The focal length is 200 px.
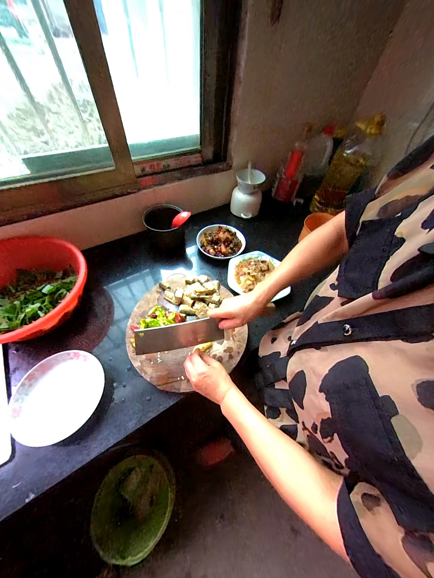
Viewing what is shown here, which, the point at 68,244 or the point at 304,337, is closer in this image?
the point at 304,337

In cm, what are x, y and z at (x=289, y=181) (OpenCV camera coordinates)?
(30.7, -45.9, 84.2)

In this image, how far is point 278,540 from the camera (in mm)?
879

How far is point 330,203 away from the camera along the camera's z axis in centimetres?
83.3

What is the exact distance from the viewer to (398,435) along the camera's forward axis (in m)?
0.155

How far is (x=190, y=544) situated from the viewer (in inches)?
33.77

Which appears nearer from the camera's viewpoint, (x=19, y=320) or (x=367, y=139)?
(x=19, y=320)

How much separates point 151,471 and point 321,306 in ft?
3.429

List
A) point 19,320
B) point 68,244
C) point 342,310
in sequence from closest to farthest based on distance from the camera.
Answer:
1. point 342,310
2. point 19,320
3. point 68,244

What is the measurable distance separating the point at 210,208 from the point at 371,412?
0.856 meters

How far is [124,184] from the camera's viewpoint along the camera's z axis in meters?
0.614

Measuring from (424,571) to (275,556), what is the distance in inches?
47.44

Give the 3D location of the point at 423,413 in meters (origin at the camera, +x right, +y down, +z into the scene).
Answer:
(0.155, 0.093, 0.148)

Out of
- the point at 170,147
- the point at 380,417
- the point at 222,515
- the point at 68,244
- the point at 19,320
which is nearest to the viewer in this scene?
the point at 380,417

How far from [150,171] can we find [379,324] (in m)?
0.723

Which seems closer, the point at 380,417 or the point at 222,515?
the point at 380,417

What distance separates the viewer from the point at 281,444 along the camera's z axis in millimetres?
303

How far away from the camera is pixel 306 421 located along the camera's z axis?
26.4cm

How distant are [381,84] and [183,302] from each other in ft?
3.578

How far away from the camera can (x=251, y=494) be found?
0.986 metres

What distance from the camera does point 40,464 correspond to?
0.373m

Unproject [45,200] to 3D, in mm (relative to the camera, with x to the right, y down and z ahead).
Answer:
(-463, -241, 534)

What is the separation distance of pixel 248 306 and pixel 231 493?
1130 millimetres
